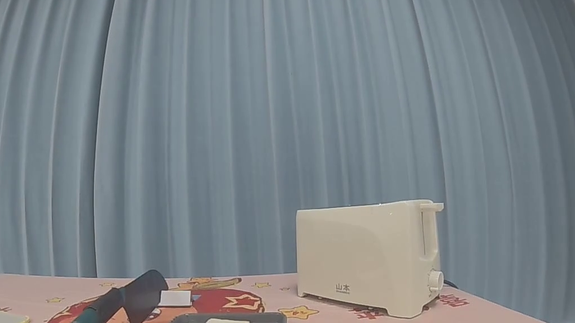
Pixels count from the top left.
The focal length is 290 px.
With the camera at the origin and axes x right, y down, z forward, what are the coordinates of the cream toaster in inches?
(5.7, 3.1, 16.0)

